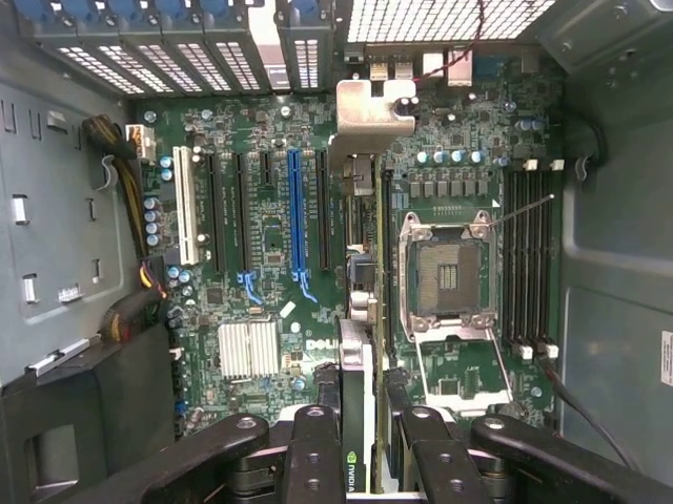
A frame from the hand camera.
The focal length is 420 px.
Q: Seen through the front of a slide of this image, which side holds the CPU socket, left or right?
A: right
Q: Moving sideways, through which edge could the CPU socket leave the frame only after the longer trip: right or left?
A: left
